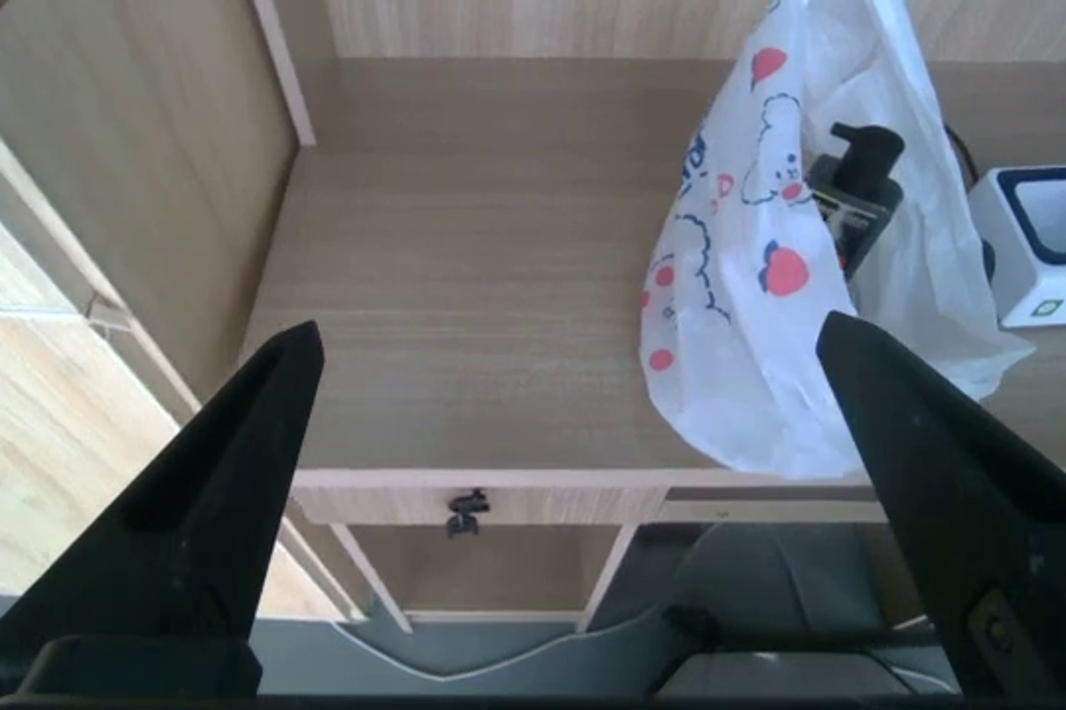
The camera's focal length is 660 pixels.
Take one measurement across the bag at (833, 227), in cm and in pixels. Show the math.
Physical span ≈ 24.1 cm
Edge pixels: (645, 298), (960, 181)
Span in pixels = √((960 - 645)² + (298 - 181)²) = 336 px
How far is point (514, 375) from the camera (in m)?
0.477
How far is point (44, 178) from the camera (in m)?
0.319
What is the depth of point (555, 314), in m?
0.508
